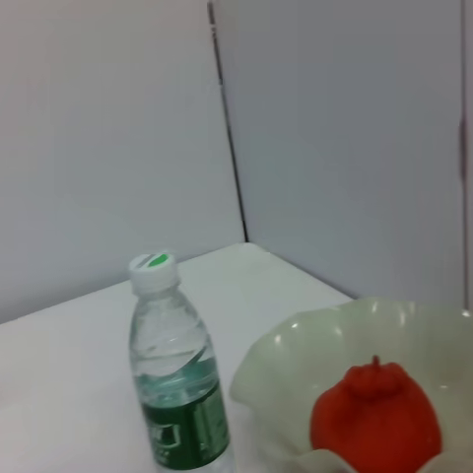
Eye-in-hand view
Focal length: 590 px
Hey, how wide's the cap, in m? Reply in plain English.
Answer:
Probably around 0.031m.
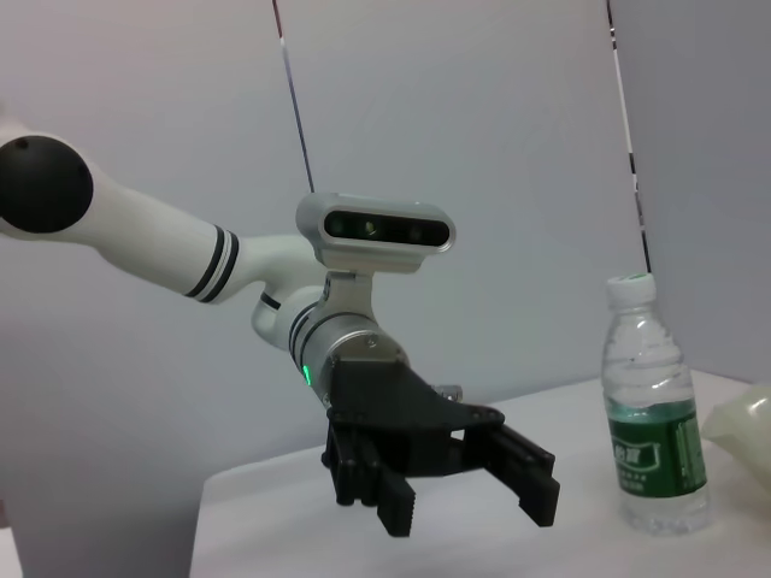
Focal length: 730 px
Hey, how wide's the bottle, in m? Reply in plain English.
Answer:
Probably around 0.057m.
